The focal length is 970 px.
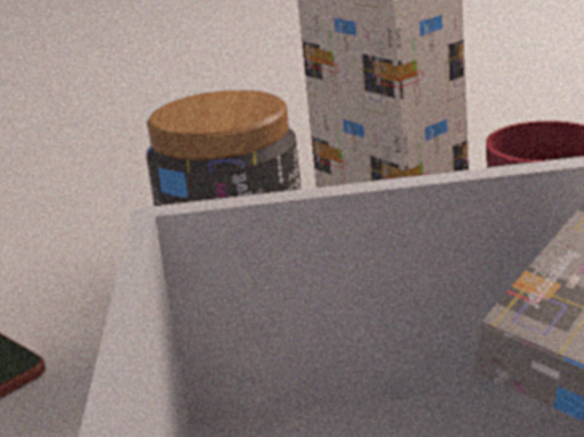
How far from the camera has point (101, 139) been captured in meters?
0.94

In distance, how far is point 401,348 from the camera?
0.49 metres

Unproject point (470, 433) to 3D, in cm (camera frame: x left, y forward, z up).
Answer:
(-8.6, 47.3, -10.3)

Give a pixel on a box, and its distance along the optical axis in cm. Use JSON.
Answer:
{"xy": [384, 75], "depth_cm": 60.0}

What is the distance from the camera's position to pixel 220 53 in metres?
1.20

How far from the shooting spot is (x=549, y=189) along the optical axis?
461 mm

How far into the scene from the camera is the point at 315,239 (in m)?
0.46

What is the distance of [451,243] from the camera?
0.47m

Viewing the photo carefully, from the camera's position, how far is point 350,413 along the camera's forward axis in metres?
0.50

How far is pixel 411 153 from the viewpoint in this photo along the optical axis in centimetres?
61.5
